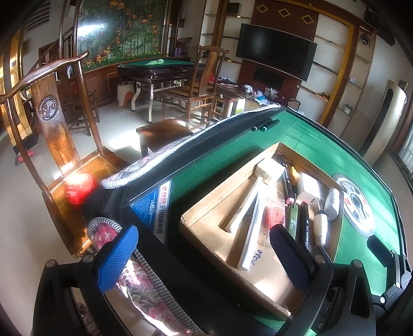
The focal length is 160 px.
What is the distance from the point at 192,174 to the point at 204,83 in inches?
51.07

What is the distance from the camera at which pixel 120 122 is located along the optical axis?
1770 mm

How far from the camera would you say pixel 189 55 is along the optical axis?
261.2 cm

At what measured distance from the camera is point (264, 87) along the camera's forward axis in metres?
2.163

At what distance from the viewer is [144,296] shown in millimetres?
126

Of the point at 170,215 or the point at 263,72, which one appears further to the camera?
the point at 263,72

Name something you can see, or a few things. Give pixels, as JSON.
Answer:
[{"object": "wooden chair", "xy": [59, 145]}]

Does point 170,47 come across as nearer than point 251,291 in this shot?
No

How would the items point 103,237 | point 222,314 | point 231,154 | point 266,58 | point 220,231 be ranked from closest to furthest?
1. point 222,314
2. point 103,237
3. point 220,231
4. point 231,154
5. point 266,58

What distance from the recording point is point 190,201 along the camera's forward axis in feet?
0.770

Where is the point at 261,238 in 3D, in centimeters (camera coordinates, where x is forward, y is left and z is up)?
(20.1, -8.0, -8.4)

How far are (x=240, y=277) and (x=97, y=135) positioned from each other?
79.7cm

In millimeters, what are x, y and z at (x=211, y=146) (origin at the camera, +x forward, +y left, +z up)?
(334, -16, 68)

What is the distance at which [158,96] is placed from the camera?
2.071m

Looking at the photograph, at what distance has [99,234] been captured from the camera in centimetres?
16.3

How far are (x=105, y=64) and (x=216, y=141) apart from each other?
111.03 inches

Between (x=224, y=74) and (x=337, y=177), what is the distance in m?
2.879

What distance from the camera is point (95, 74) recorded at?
65.23 inches
